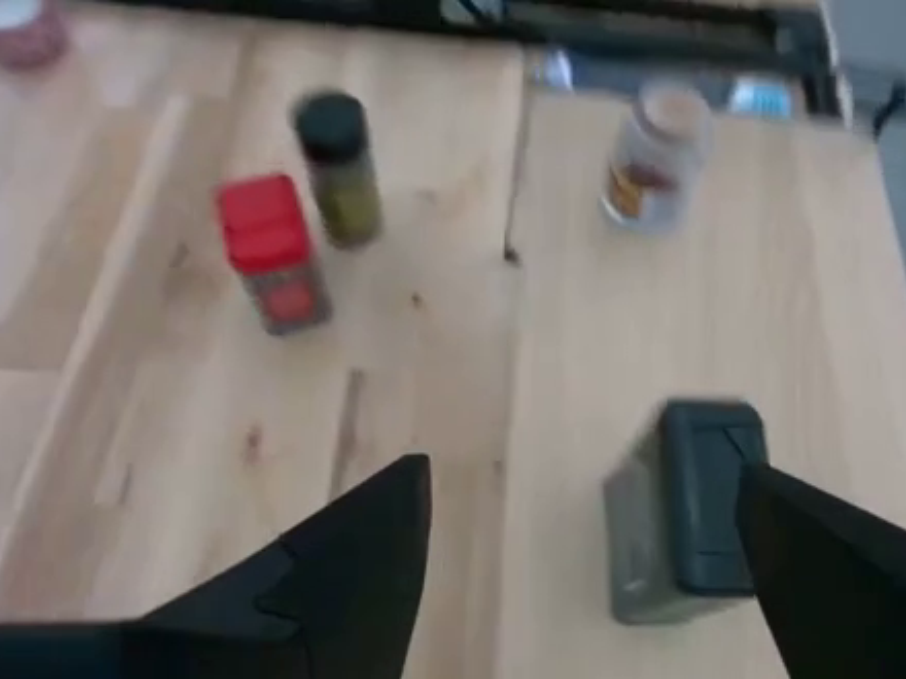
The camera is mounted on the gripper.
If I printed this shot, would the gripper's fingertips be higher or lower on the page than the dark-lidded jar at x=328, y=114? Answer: lower
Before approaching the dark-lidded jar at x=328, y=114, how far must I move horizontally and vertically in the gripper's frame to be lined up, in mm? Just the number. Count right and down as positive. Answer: [-128, -62]
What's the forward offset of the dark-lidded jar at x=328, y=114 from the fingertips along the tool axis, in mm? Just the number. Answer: 327
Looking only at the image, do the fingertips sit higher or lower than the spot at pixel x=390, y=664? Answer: higher
